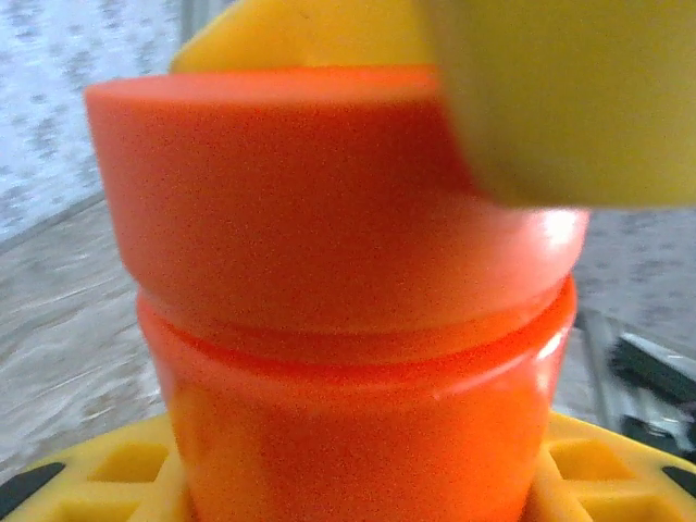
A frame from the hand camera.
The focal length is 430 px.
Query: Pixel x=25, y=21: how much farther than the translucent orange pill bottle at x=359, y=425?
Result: 37.7 centimetres behind.
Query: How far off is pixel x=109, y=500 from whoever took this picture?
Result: Its depth is about 5.3 centimetres.
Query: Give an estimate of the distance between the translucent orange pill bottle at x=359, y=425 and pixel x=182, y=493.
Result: Roughly 3.0 centimetres in a straight line.
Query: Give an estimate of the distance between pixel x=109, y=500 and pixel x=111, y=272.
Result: The distance is about 50.1 centimetres.
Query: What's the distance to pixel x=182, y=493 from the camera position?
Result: 5.5 centimetres.
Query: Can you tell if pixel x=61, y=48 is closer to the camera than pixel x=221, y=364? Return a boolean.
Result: False
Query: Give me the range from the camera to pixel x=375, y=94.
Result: About 3.1 centimetres.
